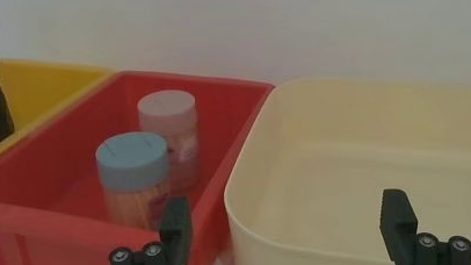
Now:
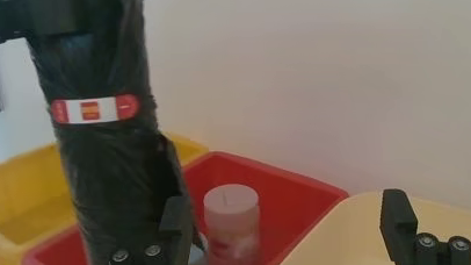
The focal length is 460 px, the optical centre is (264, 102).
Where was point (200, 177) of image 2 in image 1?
[112, 98]
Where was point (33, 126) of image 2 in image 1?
out of view
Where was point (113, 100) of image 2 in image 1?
moved
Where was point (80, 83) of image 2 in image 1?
moved
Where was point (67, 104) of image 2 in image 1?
moved
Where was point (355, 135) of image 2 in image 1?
[264, 34]
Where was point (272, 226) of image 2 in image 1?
[198, 134]
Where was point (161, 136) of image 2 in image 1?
moved
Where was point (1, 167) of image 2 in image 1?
out of view
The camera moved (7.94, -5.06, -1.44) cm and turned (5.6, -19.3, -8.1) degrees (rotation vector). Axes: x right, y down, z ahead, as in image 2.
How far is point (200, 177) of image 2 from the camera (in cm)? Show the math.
Match in image 1: (112, 98)
Lens distortion: small
Corrected for the turn = (112, 98) rotated by (-5.6, 19.3, 8.1) degrees = (270, 133)
Parallax in x = 270 - 200 = 70 px
Pixels from centre = 270 - 264 = 6 px
Depth = (focal length × move right - pixels from centre × move ahead) / parallax = (460 × 7.94 - 6 × (-1.44)) / 70 = (3652.4 - (-8.64)) / 70 = 3661.04 / 70 = 52.3 cm
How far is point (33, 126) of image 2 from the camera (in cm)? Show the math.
Match in image 1: out of view, so can't triangulate
Estimated depth ≈ 78.9 cm
